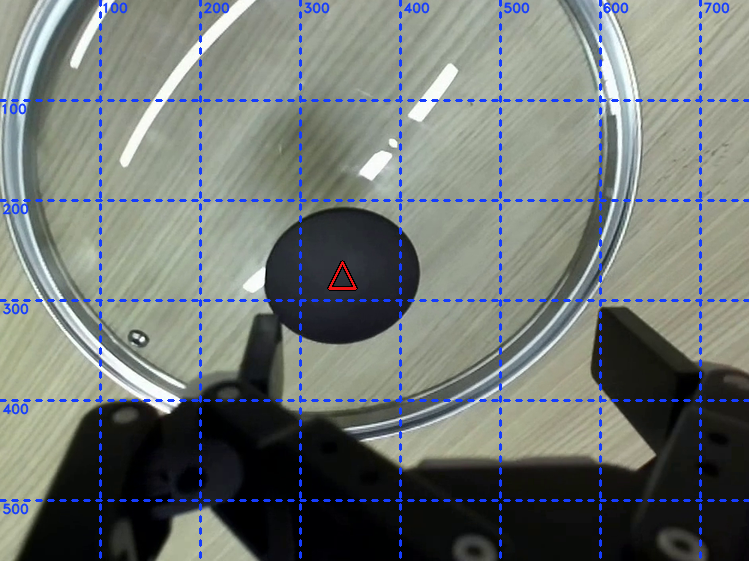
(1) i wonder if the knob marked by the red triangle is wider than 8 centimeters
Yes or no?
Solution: no
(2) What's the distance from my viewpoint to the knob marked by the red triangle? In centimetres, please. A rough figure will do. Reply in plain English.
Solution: Maybe 21 centimeters.
